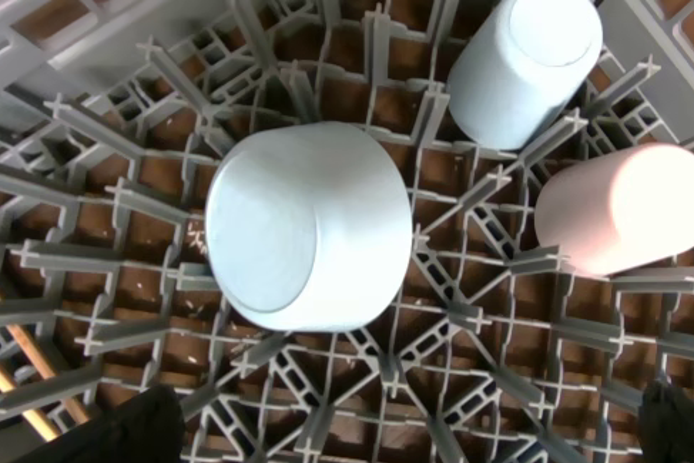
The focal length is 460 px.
What is the projected distance from the fingertips to the upturned light-blue bowl @ x=312, y=220 along the approach direction? Answer: About 121 mm
How far do the fingertips need to slide left or right to match up with the upturned light-blue bowl @ x=312, y=220? Answer: 40 mm to the left
